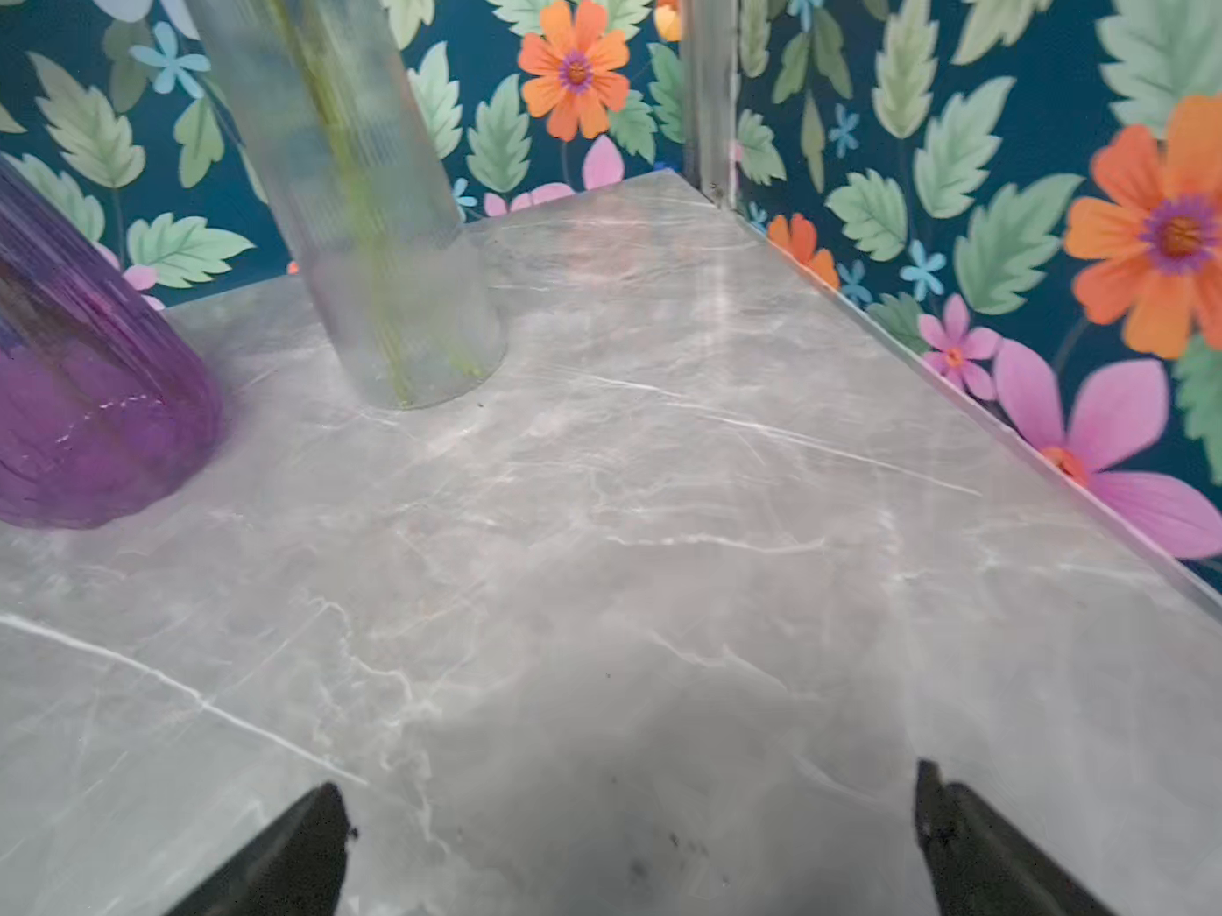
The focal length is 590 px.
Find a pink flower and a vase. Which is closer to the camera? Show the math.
Pink flower: at (961, 344), depth ≈ 33.9 cm
Vase: at (15, 358), depth ≈ 23.4 cm
Depths: 23.4 < 33.9
Closer: vase
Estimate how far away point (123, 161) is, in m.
0.40
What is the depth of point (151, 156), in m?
0.40
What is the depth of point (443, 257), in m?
0.29
